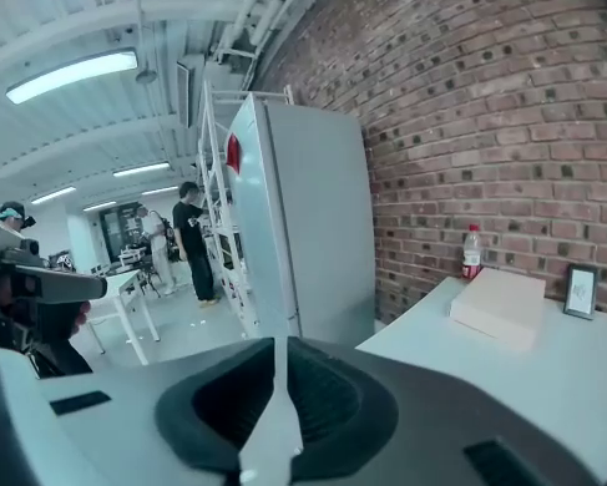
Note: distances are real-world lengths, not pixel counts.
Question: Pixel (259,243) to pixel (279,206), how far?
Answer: Roughly 21.7 cm.

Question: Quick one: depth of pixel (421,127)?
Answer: Roughly 68.3 cm.

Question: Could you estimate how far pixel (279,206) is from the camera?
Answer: Roughly 65.8 cm.

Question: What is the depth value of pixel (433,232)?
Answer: Roughly 76.4 cm.

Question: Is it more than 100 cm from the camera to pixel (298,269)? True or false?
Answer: False.

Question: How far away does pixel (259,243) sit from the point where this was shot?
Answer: Roughly 79.5 cm.

